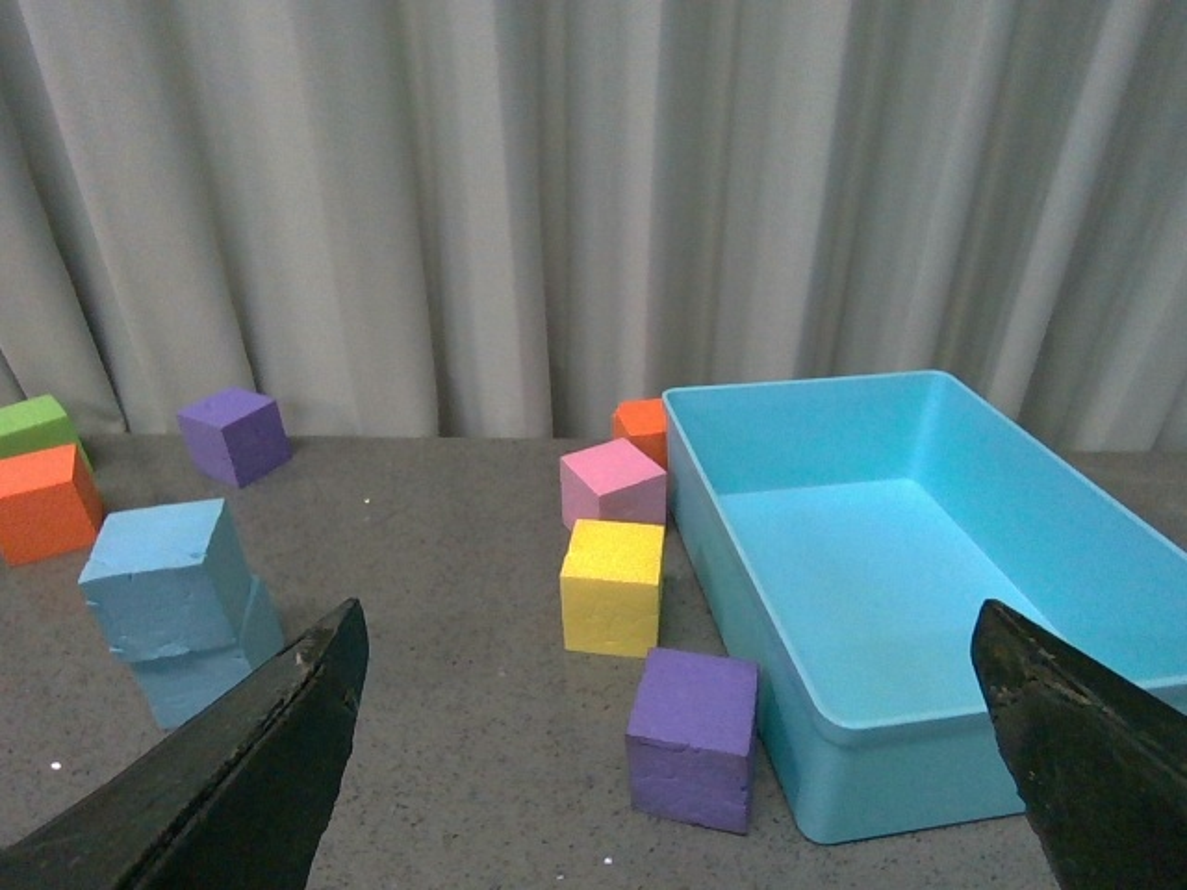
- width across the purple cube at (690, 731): 5.9 cm
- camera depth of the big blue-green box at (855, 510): 60.4 cm
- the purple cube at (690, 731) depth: 34.5 cm
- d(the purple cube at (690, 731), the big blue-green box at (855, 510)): 32.0 cm
